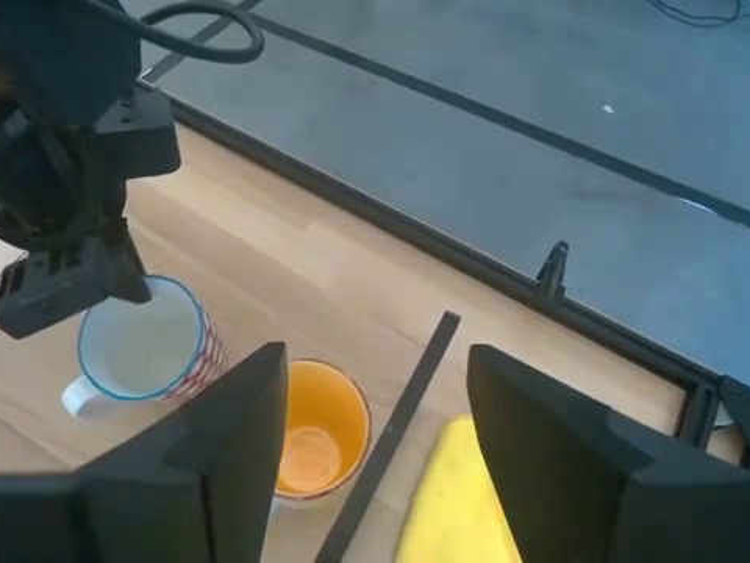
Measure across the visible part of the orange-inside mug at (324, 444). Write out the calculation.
Actual size ~ 8.6 cm
Edges: (318, 500), (334, 367)
Size in the image = sqrt((334 - 318)**2 + (500 - 367)**2) = 134 px
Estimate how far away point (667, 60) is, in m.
2.154
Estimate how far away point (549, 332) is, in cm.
50.4
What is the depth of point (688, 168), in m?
1.815
